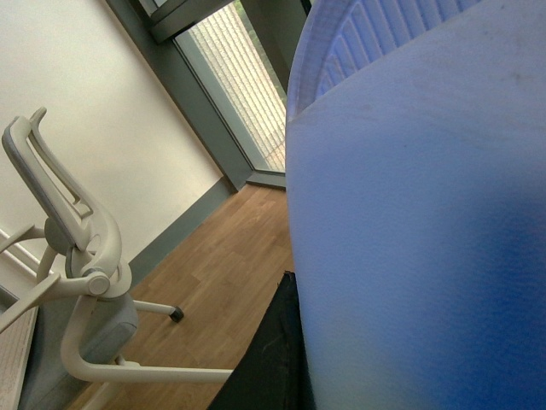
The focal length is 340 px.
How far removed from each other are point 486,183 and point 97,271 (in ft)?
2.01

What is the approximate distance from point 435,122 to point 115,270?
2.101ft

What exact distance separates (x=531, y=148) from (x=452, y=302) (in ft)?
0.13

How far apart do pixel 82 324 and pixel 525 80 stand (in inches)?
27.31

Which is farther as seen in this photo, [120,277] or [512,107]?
[120,277]

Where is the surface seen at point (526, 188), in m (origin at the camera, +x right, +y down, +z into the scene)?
(0.055, -0.005, 0.073)

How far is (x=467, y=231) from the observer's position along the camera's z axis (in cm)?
7.5

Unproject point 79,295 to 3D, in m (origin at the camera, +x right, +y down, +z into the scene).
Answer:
(-0.351, 0.157, 0.615)

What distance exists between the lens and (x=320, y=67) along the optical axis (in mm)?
92

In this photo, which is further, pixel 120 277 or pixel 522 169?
pixel 120 277

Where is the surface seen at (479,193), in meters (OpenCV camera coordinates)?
(0.047, -0.004, 0.077)

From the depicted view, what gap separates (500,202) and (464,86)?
3.1cm

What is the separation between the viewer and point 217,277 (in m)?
1.22

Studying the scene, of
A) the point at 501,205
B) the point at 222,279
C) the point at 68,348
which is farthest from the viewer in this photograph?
the point at 222,279

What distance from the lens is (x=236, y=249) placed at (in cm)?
130.5

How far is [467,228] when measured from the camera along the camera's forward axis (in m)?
0.07

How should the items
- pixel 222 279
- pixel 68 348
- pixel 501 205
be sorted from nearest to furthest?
pixel 501 205, pixel 68 348, pixel 222 279

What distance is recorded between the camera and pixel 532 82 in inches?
3.09

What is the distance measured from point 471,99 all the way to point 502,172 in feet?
0.07

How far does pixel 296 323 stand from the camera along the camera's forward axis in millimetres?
72

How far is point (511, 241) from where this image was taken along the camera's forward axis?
72 millimetres

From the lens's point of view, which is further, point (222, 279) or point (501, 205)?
point (222, 279)

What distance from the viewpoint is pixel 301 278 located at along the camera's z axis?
0.260 feet
